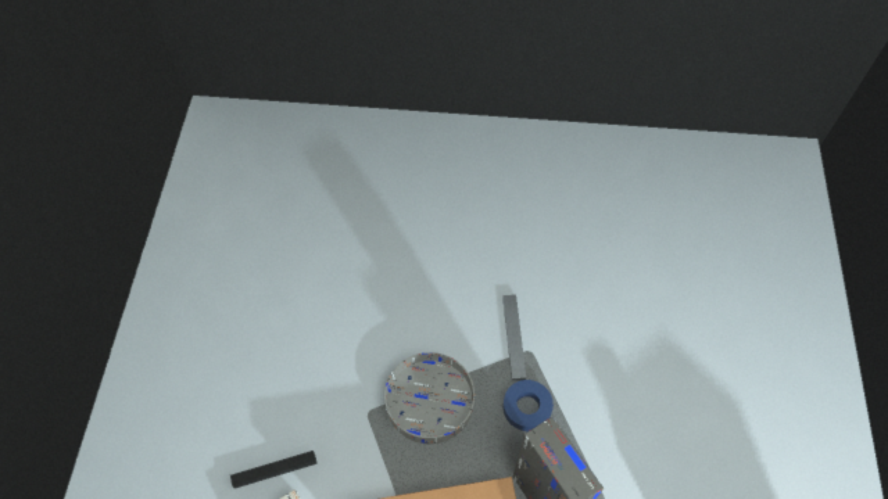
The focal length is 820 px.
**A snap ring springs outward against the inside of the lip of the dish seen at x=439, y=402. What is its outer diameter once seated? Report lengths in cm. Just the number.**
11.8

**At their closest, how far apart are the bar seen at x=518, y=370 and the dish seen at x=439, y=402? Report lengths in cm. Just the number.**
5.8

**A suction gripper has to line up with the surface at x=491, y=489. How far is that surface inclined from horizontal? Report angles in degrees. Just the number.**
0

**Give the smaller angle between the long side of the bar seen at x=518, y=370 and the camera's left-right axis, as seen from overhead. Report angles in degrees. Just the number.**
86

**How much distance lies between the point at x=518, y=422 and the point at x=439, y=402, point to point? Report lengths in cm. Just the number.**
11.2

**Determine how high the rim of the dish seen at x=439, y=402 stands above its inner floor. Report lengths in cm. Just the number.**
2.3

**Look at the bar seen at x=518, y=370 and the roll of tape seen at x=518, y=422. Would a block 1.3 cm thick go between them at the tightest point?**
no

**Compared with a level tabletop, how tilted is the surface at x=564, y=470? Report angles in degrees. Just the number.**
0

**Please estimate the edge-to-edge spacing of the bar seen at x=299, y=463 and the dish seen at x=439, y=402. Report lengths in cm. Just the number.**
10.9

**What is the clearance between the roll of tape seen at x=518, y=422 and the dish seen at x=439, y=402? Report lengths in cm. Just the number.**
4.0

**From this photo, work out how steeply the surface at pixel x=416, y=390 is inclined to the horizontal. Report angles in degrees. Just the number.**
0

